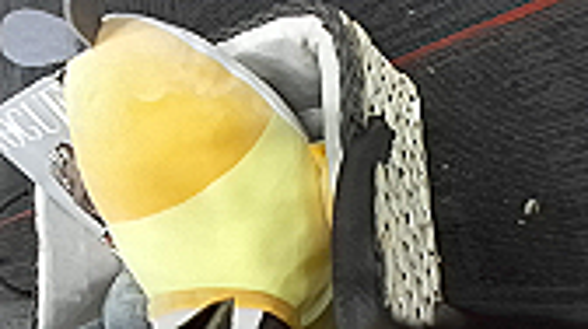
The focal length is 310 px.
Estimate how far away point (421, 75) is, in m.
0.295
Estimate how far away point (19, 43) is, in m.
0.158
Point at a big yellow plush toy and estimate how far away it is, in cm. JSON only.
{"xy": [201, 166], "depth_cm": 16.3}
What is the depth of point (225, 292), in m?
0.179
